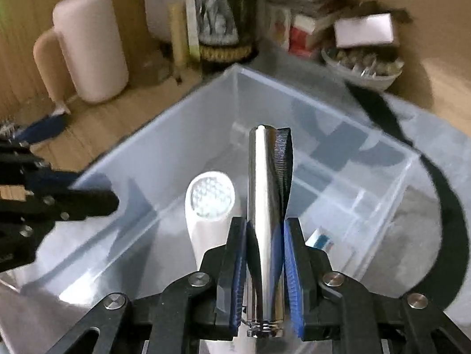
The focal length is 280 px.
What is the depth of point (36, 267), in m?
0.168
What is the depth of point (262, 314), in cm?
9.4
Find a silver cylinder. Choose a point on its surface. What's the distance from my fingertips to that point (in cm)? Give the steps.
Where the fingertips would meet: pixel (264, 236), depth ~ 12.9 cm
Silver cylinder: pixel (265, 215), depth ~ 11.8 cm
Forward = object depth - fingertip depth = 11.8 - 12.9 = -1.1 cm
Right of the fingertips ~ 0.0 cm
Down from the fingertips ~ -1.3 cm
Distance = sqrt(forward**2 + right**2 + down**2) = sqrt((-1.1)**2 + 0.0**2 + (-1.3)**2) = 1.7 cm
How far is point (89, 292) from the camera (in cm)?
16.6
